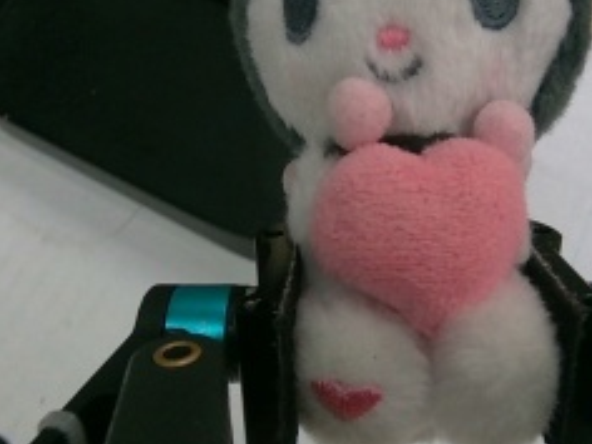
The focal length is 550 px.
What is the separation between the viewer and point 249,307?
0.079m

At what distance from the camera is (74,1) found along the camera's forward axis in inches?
13.84

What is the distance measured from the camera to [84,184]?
29.5 cm

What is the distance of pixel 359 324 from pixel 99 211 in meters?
0.235

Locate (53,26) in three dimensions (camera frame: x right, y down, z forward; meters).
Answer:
(-0.144, -0.117, 0.343)

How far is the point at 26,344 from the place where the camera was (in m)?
0.260

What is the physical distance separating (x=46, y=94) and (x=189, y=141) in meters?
0.092

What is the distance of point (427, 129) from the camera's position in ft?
0.271

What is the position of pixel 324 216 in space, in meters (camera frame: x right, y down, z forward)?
(0.004, -0.001, 0.079)

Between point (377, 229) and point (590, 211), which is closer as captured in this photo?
point (377, 229)

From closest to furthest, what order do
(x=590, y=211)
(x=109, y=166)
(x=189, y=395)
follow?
(x=189, y=395) → (x=590, y=211) → (x=109, y=166)

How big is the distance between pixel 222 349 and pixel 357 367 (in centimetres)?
2.0

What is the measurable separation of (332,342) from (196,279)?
0.633 feet

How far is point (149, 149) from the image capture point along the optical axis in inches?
11.68

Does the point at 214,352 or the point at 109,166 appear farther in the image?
the point at 109,166

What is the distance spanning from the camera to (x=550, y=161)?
26.7 cm

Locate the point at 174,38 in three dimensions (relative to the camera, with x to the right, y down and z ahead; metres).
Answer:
(-0.070, -0.106, 0.329)

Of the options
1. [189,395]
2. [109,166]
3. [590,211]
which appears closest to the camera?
[189,395]

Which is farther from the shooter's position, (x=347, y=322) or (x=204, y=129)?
(x=204, y=129)

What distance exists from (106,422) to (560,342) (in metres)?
0.065

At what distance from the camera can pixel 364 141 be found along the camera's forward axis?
0.270 feet

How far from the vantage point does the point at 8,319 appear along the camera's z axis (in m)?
0.266
